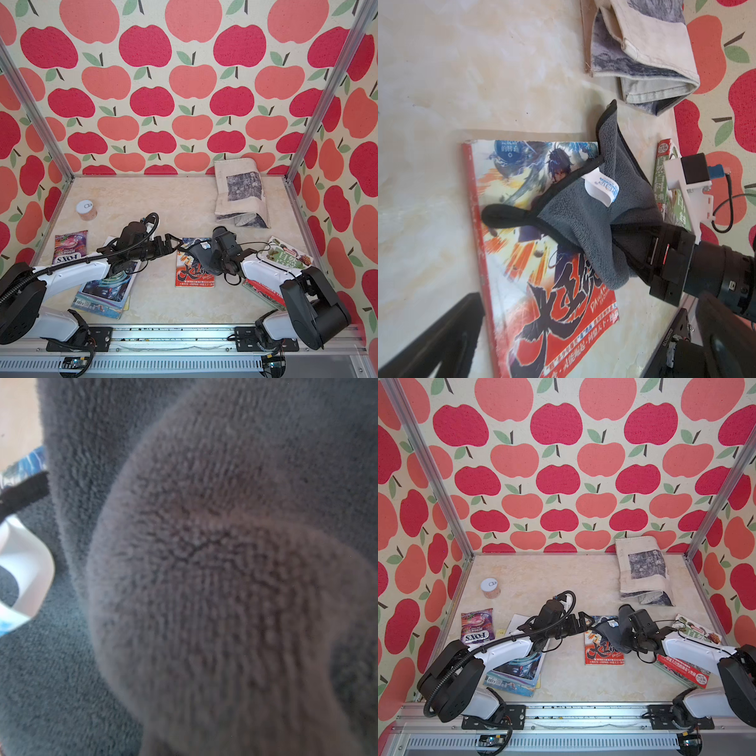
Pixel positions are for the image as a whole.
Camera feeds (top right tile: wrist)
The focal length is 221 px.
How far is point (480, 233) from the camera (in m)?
0.168
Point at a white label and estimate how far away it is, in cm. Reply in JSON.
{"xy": [602, 188], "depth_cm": 24.3}
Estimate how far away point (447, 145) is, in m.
0.162
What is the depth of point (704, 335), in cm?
9.0
